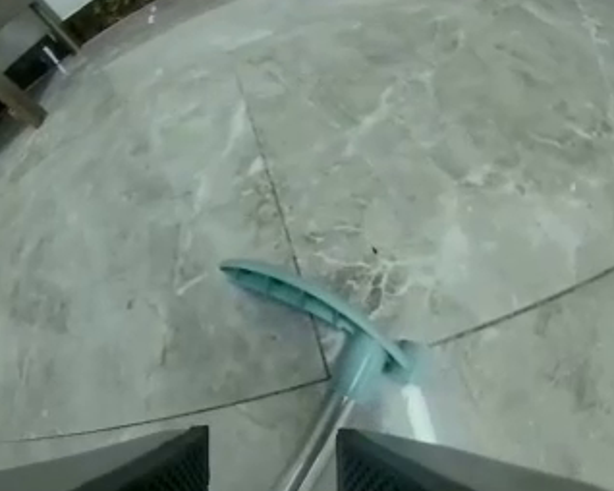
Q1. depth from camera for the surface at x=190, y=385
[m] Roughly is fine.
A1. 0.16 metres

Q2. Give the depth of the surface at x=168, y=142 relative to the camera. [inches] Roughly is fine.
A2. 11 inches

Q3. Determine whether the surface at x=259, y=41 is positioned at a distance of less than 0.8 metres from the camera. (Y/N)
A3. Y

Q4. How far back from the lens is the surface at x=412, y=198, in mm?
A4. 202 millimetres

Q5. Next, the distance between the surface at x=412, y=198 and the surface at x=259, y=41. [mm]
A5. 311 millimetres

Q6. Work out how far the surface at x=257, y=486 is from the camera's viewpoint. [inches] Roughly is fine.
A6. 5 inches

